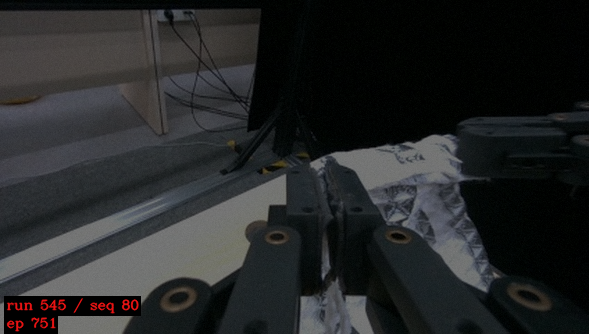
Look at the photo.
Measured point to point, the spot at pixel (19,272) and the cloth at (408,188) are 1.27 m apart.
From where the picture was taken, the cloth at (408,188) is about 0.13 m away.
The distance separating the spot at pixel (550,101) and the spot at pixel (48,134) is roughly 1.99 m.
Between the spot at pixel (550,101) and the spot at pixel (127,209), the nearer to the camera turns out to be the spot at pixel (550,101).
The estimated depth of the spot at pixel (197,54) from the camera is 1.46 m.
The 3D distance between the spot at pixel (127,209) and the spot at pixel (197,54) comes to 0.79 m.
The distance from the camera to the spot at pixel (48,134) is 1.46 m.
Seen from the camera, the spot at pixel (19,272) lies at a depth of 0.95 m.
